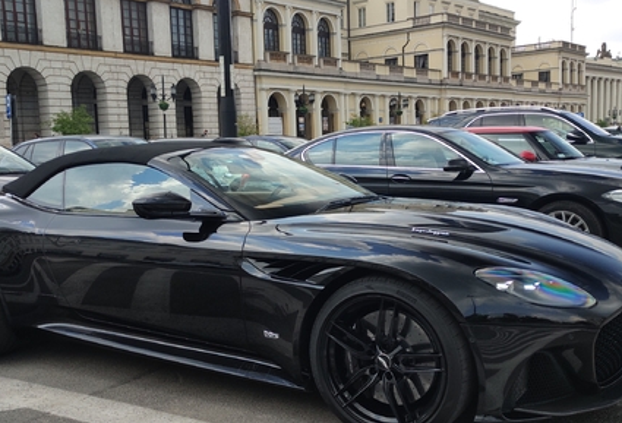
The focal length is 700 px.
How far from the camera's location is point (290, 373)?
337 centimetres

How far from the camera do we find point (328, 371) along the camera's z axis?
3246 millimetres

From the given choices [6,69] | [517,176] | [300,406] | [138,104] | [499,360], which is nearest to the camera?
[499,360]

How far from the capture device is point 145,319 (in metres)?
3.84

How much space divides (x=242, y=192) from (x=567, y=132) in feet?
33.8

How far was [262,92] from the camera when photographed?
53.1 m

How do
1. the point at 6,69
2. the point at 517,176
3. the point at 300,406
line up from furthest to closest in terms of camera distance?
the point at 6,69
the point at 517,176
the point at 300,406

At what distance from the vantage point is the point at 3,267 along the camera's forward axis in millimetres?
4365

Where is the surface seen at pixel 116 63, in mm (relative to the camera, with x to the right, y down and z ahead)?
(-12092, -9180, 43425)

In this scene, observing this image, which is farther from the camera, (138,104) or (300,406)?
(138,104)

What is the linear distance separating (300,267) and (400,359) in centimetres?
63

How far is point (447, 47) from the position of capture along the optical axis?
76738 mm

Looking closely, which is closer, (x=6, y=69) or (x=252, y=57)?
(x=6, y=69)

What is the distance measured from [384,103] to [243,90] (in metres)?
19.5

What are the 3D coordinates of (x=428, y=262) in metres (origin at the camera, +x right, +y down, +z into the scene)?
(0.51, 0.22, 3.03)

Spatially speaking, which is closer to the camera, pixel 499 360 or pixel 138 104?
pixel 499 360

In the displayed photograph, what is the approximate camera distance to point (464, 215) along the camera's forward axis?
3716 mm

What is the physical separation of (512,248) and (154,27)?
148ft

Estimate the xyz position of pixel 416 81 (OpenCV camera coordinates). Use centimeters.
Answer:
(1076, -1329, 7130)

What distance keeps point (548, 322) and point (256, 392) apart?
1713 mm

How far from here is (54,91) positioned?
4030 centimetres

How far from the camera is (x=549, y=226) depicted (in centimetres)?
375

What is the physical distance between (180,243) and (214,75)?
1842 inches
